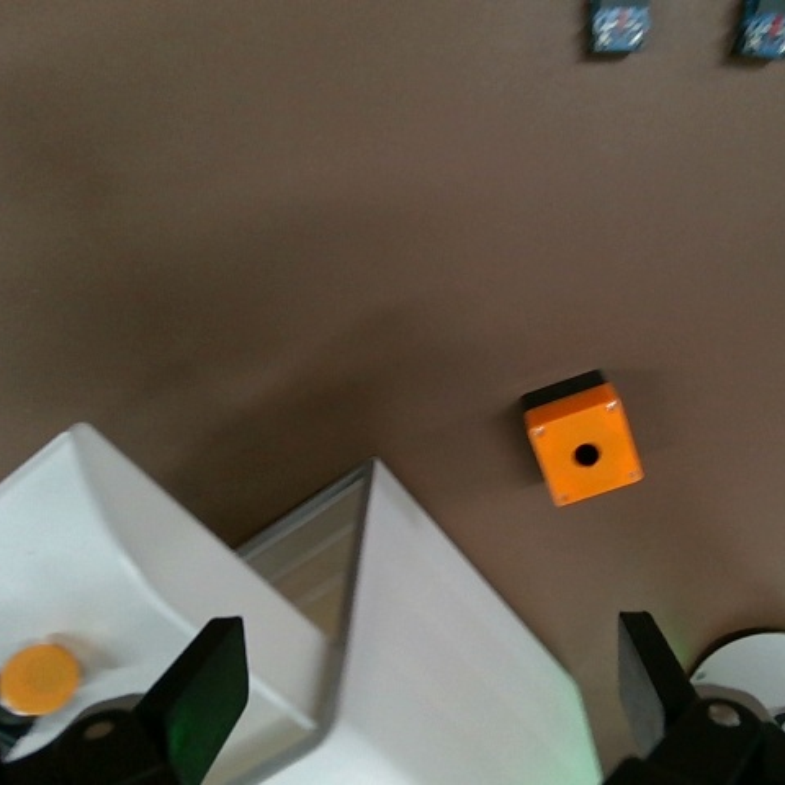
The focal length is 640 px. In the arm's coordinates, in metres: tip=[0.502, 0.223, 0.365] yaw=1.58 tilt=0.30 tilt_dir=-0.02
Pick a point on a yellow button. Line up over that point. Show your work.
Yellow button: pixel (40, 677)
Where the gripper would land: (459, 280)
Gap right in the image ≈ -0.229 m
Gap up in the image ≈ -0.160 m
Image right, in the arm's axes = (cos(yaw), sin(yaw)) = (cos(1.58), sin(1.58)) = (-0.009, 1.000)
Image up, in the arm's axes = (-sin(yaw), cos(yaw)) = (-1.000, -0.009)
Move = gap right · image right + gap up · image up = -0.229 · (-0.009, 1.000) + (-0.160) · (-1.000, -0.009) = (0.162, -0.228) m
Target = tip + move = (0.502, 0.223) + (0.162, -0.228) = (0.664, -0.005) m
Distance to move = √(0.162² + (-0.228)²) = 0.280 m
Already lined up (within 0.02 m)? 0.280 ≥ 0.02, so no
